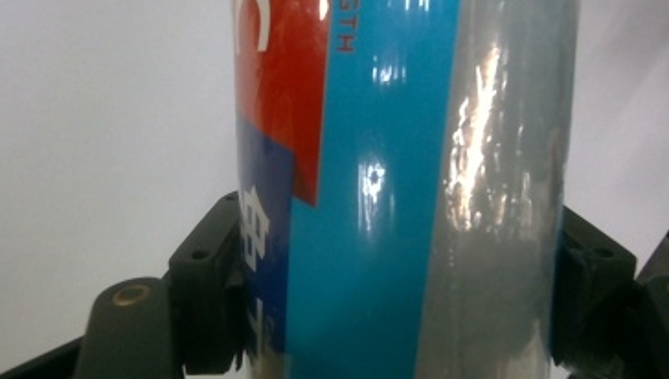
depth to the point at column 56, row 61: 22.6 centimeters
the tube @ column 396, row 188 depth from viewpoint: 5.6 centimeters
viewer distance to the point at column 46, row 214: 22.2 centimeters
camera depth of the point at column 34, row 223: 22.0 centimeters
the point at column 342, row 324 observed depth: 6.0 centimeters
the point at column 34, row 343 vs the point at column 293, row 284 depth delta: 15.6 centimeters
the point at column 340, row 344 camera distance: 6.1 centimeters
